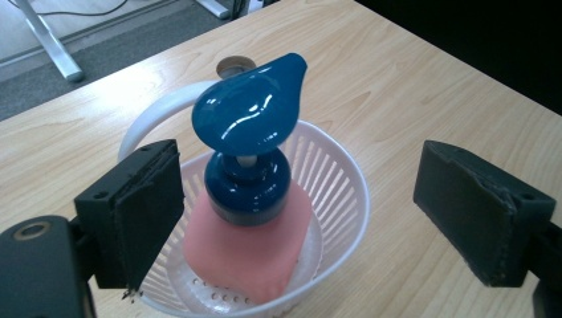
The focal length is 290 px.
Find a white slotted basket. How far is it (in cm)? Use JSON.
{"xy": [178, 294], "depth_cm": 20.1}
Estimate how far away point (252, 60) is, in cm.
36.6
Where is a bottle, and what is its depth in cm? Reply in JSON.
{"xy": [248, 221], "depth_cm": 12.2}
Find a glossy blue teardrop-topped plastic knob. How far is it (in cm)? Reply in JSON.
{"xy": [244, 115], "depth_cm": 8.7}
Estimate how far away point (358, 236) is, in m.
0.147
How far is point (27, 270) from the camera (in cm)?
5.1
